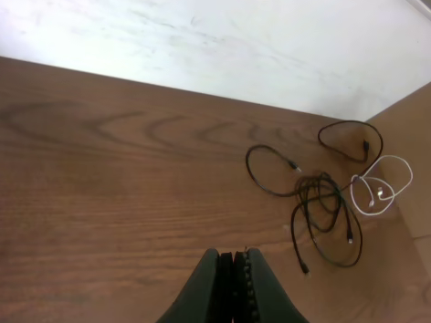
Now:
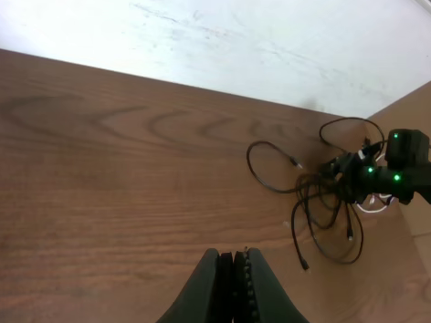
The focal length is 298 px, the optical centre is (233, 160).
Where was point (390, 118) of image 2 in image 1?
[388, 121]
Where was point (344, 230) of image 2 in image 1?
[344, 233]
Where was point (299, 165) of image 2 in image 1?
[298, 168]
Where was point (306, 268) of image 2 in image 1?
[306, 272]
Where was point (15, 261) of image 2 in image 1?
[15, 267]
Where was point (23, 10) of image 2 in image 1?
[22, 18]
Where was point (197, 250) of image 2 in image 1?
[197, 254]
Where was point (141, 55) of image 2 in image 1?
[139, 61]
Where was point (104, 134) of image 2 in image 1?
[103, 140]
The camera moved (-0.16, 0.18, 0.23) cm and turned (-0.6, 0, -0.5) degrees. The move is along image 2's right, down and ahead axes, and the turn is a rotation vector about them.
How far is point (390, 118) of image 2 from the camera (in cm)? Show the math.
Same point in image 1: (388, 121)
Lens distortion: small
Without the rotation = (388, 121) rotated by (0.6, 0, 0.5) degrees = (389, 119)
Parallax in x = 389 − 390 = -1 px, too small to triangulate
Depth ≈ 97.6 cm
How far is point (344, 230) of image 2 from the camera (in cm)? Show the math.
Same point in image 1: (344, 233)
Lens distortion: small
Without the rotation = (344, 233) rotated by (0.6, 0, 0.5) degrees = (343, 231)
Parallax in x = 343 − 344 = -1 px, too small to triangulate
Depth ≈ 72.1 cm
